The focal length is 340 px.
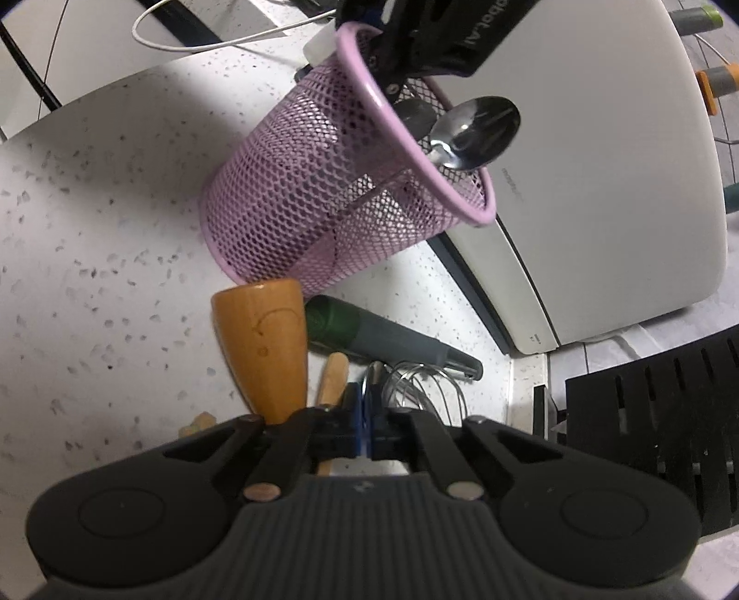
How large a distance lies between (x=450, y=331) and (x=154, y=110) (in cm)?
25.8

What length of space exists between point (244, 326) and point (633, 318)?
1.156 ft

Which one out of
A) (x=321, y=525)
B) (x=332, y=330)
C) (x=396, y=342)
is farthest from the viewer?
(x=396, y=342)

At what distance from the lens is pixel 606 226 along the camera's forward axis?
8.81 inches

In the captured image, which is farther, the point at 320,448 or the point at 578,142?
the point at 578,142

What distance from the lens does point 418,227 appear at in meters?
0.11

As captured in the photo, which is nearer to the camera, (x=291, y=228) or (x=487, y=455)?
(x=487, y=455)

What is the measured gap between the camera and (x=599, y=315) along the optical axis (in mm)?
286

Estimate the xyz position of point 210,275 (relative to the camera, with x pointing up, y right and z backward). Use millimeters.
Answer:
(15, -64, -134)

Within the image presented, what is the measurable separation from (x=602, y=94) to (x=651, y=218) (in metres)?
0.11

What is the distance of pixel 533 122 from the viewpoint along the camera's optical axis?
0.635 feet

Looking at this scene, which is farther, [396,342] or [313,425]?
[396,342]

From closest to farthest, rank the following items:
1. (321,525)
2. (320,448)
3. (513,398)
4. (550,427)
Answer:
1. (321,525)
2. (320,448)
3. (550,427)
4. (513,398)

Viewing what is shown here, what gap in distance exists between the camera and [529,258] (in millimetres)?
273

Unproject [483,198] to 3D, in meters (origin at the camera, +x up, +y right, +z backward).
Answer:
(0.045, 0.048, -0.127)

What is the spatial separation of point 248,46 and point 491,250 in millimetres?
260

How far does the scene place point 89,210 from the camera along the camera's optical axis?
0.316 ft

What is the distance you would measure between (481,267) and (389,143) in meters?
0.24

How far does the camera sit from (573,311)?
0.967 feet

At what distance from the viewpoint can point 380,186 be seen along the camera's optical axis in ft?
0.31

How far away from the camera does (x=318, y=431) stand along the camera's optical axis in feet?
0.30

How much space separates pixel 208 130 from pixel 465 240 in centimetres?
21.9

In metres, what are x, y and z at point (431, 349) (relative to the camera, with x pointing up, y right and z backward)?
(-0.025, 0.042, -0.213)
